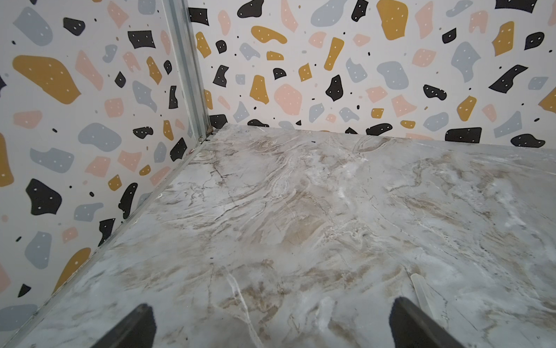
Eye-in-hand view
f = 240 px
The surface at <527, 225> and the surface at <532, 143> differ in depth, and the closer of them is the surface at <527, 225>.
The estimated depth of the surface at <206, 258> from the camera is two hundred fifty-five millimetres.
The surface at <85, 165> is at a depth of three hundred four millimetres.
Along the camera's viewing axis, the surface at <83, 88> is two hundred ninety-five millimetres out.
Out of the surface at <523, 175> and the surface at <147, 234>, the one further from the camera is the surface at <523, 175>.
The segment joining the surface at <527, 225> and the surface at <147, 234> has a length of four hundred fifty millimetres.
